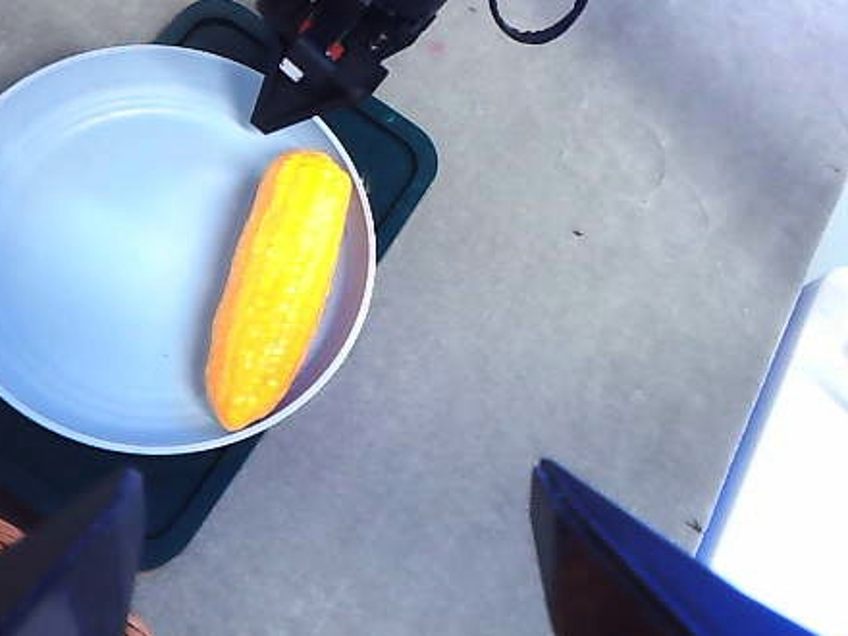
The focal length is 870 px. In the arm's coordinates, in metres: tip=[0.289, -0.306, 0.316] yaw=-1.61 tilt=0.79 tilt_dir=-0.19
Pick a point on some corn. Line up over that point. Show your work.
Corn: at (278, 286)
Where the gripper would land: (244, 614)
Error right in the image ≈ 0.007 m
Error up in the image ≈ 0.136 m
Image right, in the arm's axes = (cos(yaw), sin(yaw)) = (cos(-1.61), sin(-1.61)) = (-0.039, -0.999)
Image up, in the arm's axes = (-sin(yaw), cos(yaw)) = (0.999, -0.039)
Move = error right * image right + error up * image up = 0.007 * (-0.039, -0.999) + 0.136 * (0.999, -0.039) = (0.136, -0.012) m
New position = tip + move = (0.289, -0.306) + (0.136, -0.012) = (0.425, -0.318) m
Length of the move = sqrt(0.136^2 + (-0.012)^2) = 0.137 m
Lined up already (within 0.02 m)? 0.137 >= 0.02, so no
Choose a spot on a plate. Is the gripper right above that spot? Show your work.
Plate: at (78, 249)
Where the gripper would land: (244, 614)
Error right in the image ≈ -0.090 m
Error up in the image ≈ 0.165 m
Image right, in the arm's axes = (cos(yaw), sin(yaw)) = (cos(-1.61), sin(-1.61)) = (-0.039, -0.999)
Image up, in the arm's axes = (-sin(yaw), cos(yaw)) = (0.999, -0.039)
Move = error right * image right + error up * image up = -0.090 * (-0.039, -0.999) + 0.165 * (0.999, -0.039) = (0.168, 0.083) m
New position = tip + move = (0.289, -0.306) + (0.168, 0.083) = (0.457, -0.223) m
Length of the move = sqrt(0.168^2 + 0.083^2) = 0.187 m
Lined up (within 0.02 m)? 0.187 >= 0.02, so no
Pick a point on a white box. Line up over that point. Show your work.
White box: at (837, 471)
Where the gripper would land: (244, 614)
Error right in the image ≈ 0.313 m
Error up in the image ≈ 0.074 m
Image right, in the arm's axes = (cos(yaw), sin(yaw)) = (cos(-1.61), sin(-1.61)) = (-0.039, -0.999)
Image up, in the arm's axes = (-sin(yaw), cos(yaw)) = (0.999, -0.039)
Move = error right * image right + error up * image up = 0.313 * (-0.039, -0.999) + 0.074 * (0.999, -0.039) = (0.062, -0.316) m
New position = tip + move = (0.289, -0.306) + (0.062, -0.316) = (0.351, -0.622) m
Length of the move = sqrt(0.062^2 + (-0.316)^2) = 0.322 m
Lined up already (within 0.02 m)? 0.322 >= 0.02, so no
